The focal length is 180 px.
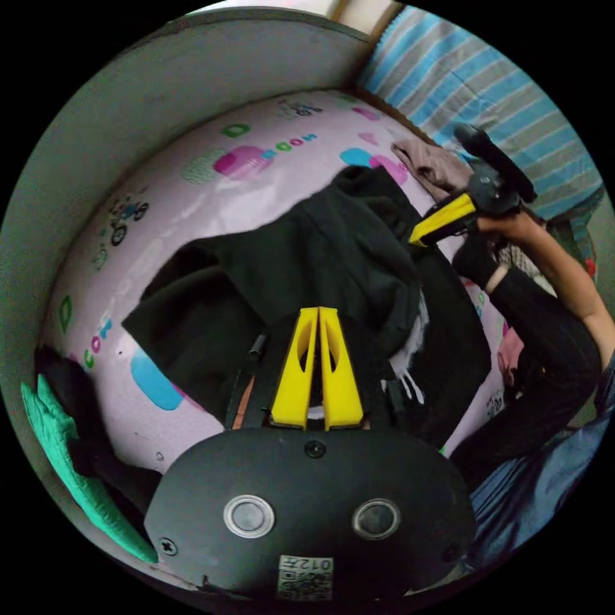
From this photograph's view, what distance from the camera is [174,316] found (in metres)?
0.22

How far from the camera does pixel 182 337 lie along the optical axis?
9.06 inches

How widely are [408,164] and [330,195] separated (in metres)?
0.45

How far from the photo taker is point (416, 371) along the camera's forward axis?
345mm

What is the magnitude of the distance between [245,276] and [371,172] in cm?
40.1

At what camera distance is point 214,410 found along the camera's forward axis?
0.23 m

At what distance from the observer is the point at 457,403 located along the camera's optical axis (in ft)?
1.16

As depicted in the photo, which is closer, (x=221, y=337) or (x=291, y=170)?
(x=221, y=337)

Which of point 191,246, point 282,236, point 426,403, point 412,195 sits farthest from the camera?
point 412,195

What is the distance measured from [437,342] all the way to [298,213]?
0.42 metres

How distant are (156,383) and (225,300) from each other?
225 millimetres

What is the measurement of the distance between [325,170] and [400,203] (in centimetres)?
20.7

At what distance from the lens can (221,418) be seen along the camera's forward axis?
0.760 feet

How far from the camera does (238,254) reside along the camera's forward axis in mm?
247

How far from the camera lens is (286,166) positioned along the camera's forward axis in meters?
0.36

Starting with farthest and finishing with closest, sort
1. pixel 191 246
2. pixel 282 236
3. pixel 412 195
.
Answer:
pixel 412 195, pixel 282 236, pixel 191 246

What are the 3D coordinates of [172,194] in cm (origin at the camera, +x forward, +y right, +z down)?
(29.6, -32.5, -28.0)

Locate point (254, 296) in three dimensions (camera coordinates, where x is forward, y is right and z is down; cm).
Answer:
(25.0, -7.8, -2.4)

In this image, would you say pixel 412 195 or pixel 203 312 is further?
pixel 412 195

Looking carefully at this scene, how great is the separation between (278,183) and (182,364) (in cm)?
41.0

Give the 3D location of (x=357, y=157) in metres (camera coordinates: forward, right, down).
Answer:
(0.414, 0.145, -0.471)

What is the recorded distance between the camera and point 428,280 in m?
0.38
